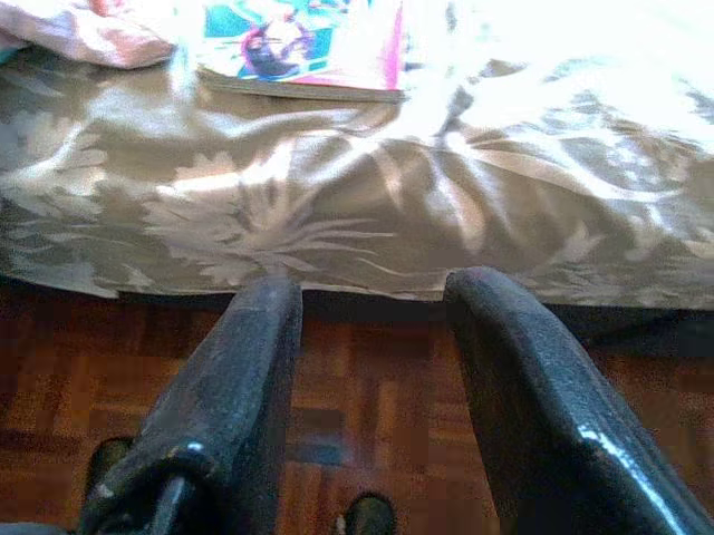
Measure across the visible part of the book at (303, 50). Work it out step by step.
Actual size ≈ 14.8 cm
Edge pixels: (199, 50), (402, 50)
Apparent size = 402 − 199 = 203 px
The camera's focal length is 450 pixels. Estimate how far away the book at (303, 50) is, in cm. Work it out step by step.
Depth = focal length × actual size / apparent size = 450 × 14.8 / 203 = 32.8 cm
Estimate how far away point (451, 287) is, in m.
0.100
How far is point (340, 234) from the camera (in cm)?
37.6
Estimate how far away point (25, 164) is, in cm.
33.3
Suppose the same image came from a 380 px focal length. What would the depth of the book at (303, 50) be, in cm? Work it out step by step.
Depth = focal length × actual size / apparent size = 380 × 14.8 / 203 = 27.7 cm
